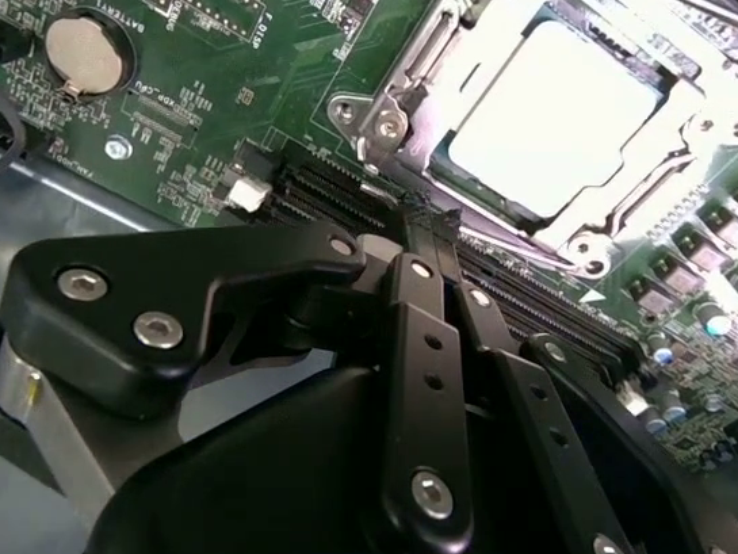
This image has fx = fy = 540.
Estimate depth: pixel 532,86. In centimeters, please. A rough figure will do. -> about 13 centimeters
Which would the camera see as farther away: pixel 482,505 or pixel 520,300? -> pixel 520,300
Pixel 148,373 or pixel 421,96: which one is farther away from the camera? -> pixel 421,96
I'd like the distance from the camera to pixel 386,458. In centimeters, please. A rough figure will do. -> about 6 centimeters
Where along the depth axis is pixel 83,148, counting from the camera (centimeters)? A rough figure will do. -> about 16 centimeters
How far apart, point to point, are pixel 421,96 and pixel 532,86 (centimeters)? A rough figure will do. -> about 3 centimeters
